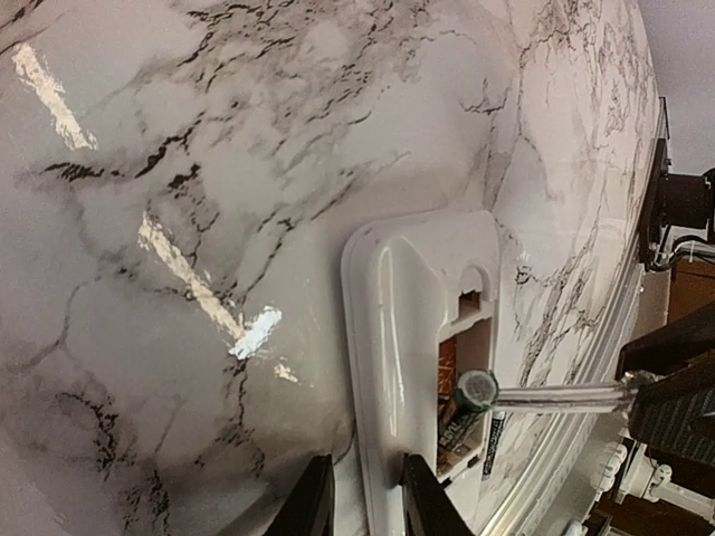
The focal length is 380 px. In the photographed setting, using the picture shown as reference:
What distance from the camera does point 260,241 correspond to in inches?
2.96

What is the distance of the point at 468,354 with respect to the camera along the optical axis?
10.0 centimetres

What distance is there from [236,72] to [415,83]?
0.05 meters

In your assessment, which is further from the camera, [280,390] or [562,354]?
[562,354]

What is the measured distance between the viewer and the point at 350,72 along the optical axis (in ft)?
0.27

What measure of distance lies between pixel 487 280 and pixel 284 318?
0.05 m

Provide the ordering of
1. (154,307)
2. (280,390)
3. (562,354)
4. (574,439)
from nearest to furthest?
(154,307), (280,390), (562,354), (574,439)

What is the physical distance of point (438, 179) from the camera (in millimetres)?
106

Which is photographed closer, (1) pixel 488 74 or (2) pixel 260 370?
(2) pixel 260 370

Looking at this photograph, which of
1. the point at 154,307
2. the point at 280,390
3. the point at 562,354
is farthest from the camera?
the point at 562,354

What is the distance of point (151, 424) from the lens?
0.07 m

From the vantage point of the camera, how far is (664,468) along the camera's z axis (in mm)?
611

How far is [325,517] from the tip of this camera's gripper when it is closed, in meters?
0.02

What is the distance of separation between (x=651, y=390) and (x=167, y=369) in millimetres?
104

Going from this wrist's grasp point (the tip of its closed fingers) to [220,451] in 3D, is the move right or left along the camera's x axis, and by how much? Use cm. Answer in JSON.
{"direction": "left", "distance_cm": 3.4}

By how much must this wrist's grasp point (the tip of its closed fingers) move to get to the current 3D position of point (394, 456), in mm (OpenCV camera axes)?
(7, -7, -3)

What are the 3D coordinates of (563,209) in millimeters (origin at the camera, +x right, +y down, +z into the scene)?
(99, -33, 168)

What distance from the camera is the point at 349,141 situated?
3.33 inches

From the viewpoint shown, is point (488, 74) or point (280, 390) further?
point (488, 74)

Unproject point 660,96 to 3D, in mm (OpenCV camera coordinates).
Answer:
(459, -277, 414)

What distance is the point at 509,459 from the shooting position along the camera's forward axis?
0.18 meters

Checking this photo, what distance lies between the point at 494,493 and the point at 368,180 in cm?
18.4

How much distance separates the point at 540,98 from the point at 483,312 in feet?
0.36

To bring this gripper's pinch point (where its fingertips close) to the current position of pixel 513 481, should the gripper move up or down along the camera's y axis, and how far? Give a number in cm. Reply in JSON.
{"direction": "down", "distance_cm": 7.2}

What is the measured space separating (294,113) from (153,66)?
0.103 feet

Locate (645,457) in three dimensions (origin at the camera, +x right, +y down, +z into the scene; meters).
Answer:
(0.671, 0.434, 0.658)

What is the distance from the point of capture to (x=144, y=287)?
62 mm
